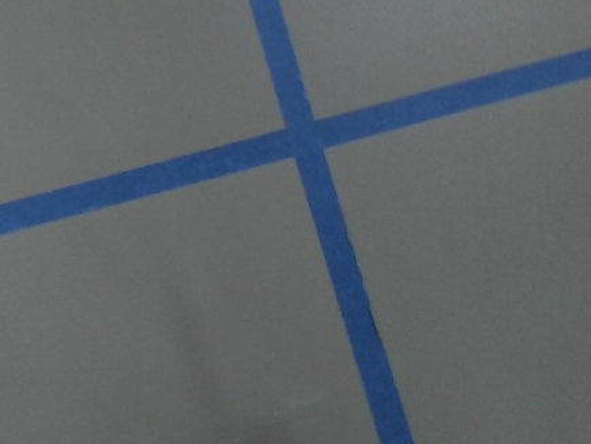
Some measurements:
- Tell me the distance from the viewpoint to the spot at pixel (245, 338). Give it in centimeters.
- Seen from the camera, the spot at pixel (245, 338) lies at a depth of 20.1 cm.
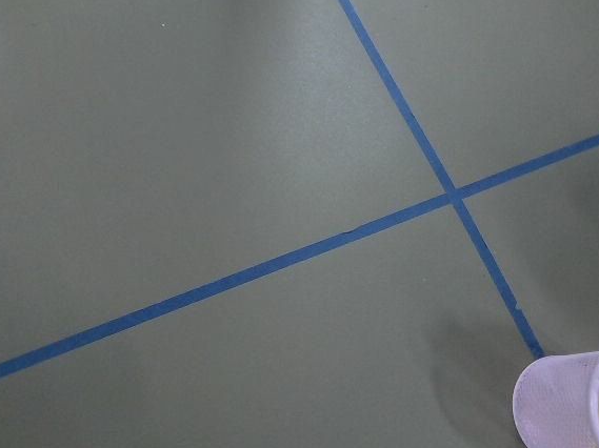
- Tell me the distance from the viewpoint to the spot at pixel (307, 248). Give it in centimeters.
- Seen from the camera, the spot at pixel (307, 248) lies at a depth of 39.4 cm.
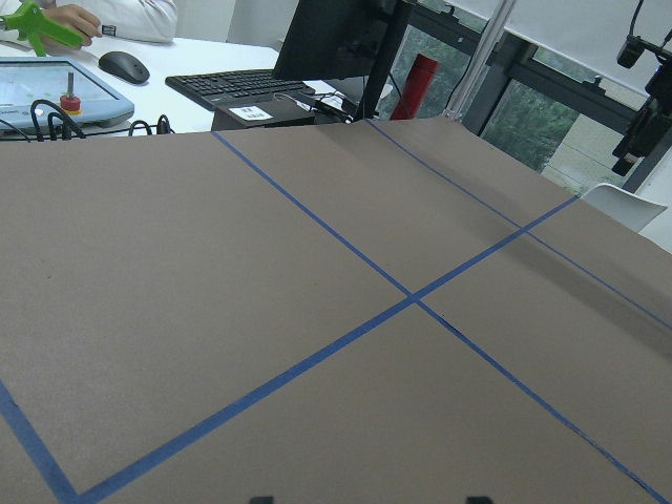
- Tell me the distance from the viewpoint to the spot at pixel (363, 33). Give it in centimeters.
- Seen from the camera, the spot at pixel (363, 33) lies at a depth of 106.1 cm.
